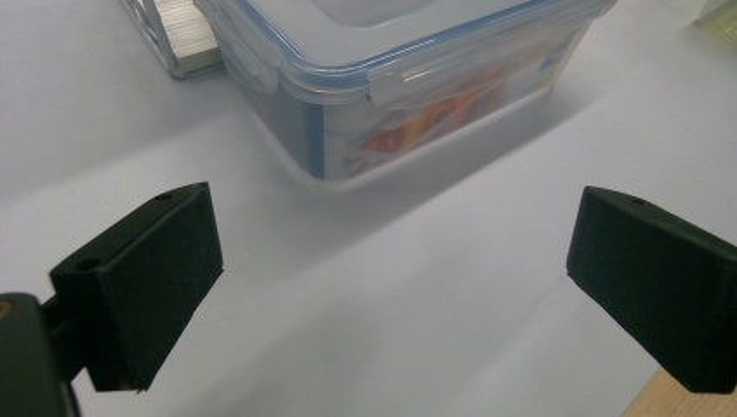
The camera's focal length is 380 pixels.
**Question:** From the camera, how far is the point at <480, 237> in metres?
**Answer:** about 0.171 meters

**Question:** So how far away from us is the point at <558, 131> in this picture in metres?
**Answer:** about 0.221 meters

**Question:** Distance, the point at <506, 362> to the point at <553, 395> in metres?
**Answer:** about 0.018 meters

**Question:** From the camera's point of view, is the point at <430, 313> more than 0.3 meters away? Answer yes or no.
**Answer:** no

